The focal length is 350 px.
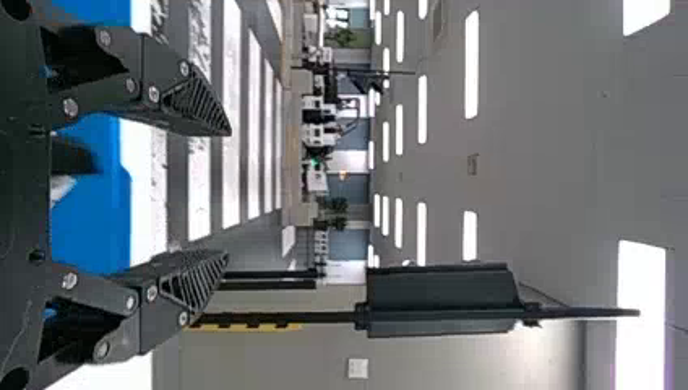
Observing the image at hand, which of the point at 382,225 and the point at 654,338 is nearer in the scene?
the point at 654,338

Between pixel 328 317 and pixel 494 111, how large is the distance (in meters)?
2.969

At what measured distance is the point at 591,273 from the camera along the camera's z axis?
2.245 metres

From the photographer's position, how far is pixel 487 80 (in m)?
3.773

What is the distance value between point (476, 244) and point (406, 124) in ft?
12.622

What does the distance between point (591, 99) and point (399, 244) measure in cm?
547.5

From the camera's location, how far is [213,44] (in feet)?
9.589

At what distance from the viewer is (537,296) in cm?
274.8

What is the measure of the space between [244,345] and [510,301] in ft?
5.170

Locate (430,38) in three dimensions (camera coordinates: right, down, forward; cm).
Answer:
(143.5, -258.6, 583.4)

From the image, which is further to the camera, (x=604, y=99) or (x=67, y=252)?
(x=604, y=99)

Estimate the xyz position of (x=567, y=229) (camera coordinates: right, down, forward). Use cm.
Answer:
(158.3, 26.2, 248.3)

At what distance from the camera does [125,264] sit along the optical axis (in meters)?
0.311

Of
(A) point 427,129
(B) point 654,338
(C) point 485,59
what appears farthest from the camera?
(A) point 427,129

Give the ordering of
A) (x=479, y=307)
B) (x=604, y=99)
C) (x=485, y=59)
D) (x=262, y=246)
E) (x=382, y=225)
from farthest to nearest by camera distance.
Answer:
1. (x=382, y=225)
2. (x=262, y=246)
3. (x=485, y=59)
4. (x=604, y=99)
5. (x=479, y=307)

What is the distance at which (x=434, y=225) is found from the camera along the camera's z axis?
5.588 metres

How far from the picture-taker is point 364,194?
32.333 ft

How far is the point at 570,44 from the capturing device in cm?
245.5

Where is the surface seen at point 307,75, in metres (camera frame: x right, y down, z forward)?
(-0.723, -2.282, 6.808)

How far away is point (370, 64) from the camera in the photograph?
32.104 feet

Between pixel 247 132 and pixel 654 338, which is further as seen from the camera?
pixel 247 132

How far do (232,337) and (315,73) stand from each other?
5.989 m

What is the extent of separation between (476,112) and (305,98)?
4.085 m
